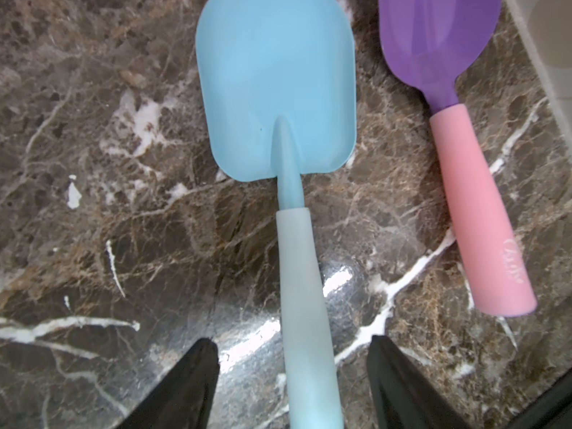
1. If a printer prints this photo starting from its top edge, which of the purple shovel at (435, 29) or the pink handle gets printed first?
The purple shovel
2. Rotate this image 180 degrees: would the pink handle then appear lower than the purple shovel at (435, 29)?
No
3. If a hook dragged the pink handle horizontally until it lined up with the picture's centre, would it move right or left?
Left
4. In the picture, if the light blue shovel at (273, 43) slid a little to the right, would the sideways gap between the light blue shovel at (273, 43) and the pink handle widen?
No
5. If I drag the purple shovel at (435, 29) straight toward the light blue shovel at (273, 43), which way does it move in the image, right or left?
Left
